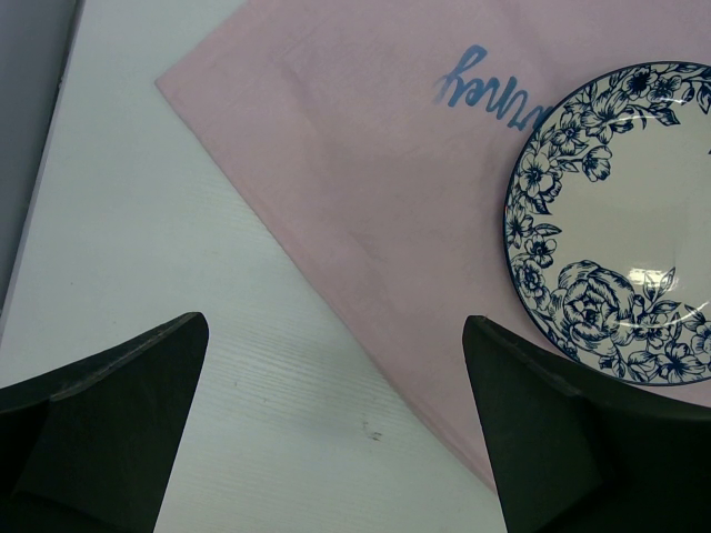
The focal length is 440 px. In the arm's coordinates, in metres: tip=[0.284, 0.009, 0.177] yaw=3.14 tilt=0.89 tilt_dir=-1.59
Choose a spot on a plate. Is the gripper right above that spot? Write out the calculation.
Plate: at (622, 222)
Going straight down, the gripper lands at: (339, 299)
Gap right in the picture ≈ 0.199 m
Gap up in the picture ≈ 0.054 m
Picture right, in the arm's axes = (cos(yaw), sin(yaw)) = (cos(3.14), sin(3.14)) = (-1.000, 0.002)
Picture up, in the arm's axes = (-sin(yaw), cos(yaw)) = (-0.002, -1.000)
Move = gap right × picture right + gap up × picture up = 0.199 × (-1.000, 0.002) + 0.054 × (-0.002, -1.000) = (-0.199, -0.054) m
New position = tip + move = (0.284, 0.009) + (-0.199, -0.054) = (0.085, -0.045) m
Distance to move = √((-0.199)² + (-0.054)²) = 0.206 m
Lined up (within 0.02 m)? 0.206 ≥ 0.02, so no
